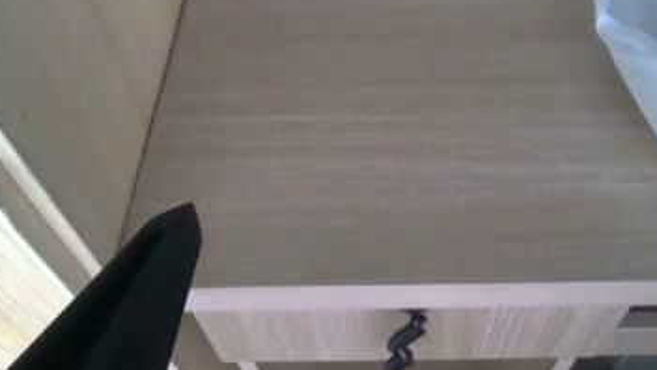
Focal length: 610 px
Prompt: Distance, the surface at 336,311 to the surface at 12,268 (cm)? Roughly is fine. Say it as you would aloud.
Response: Eighteen centimetres.

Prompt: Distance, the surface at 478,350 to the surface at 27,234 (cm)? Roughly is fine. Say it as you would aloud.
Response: Thirty centimetres.

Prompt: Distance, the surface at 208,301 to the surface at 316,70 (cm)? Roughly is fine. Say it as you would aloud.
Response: Eighteen centimetres.

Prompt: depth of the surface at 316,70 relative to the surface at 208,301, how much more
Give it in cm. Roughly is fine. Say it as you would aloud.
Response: Nine centimetres.

